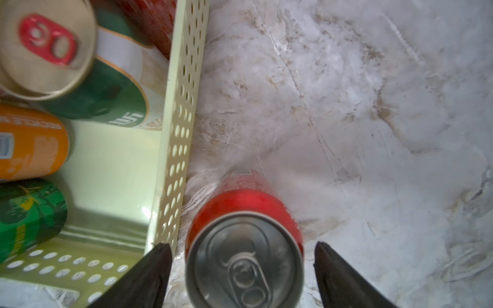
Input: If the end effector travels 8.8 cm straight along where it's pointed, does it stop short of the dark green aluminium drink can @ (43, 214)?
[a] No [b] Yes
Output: a
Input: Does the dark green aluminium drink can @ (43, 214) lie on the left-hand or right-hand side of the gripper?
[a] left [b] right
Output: a
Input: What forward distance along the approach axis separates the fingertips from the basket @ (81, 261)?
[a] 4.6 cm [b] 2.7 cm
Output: a
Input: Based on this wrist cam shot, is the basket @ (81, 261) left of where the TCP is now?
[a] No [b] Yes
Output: b
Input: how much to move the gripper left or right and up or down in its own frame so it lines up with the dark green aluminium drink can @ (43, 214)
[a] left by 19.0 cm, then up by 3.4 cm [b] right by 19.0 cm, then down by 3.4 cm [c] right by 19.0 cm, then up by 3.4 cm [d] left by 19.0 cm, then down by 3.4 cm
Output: d
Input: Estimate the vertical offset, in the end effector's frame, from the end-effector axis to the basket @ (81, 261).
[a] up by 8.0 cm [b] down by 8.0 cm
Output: b
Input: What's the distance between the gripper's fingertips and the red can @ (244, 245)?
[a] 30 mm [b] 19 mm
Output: b
